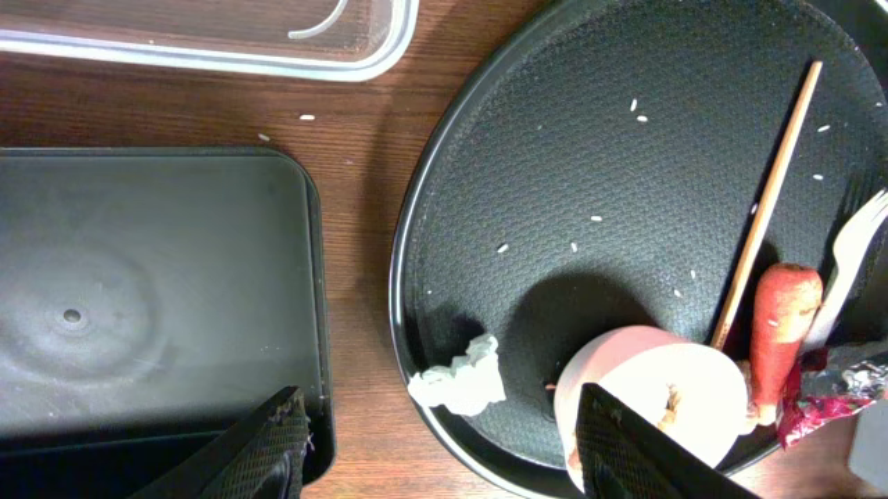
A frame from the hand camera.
Image question: is the black tray @ (x=544, y=160) up or down from the white tissue wad @ (x=464, y=386)?
[a] up
[b] down
Answer: [a]
Quick one: is the black tray @ (x=544, y=160) right or left of the gripper in the frame?
[a] left
[b] right
Answer: [b]
Which side should the gripper move toward to decrease its distance from the white tissue wad @ (x=464, y=386)?
[a] right
[b] left
Answer: [a]
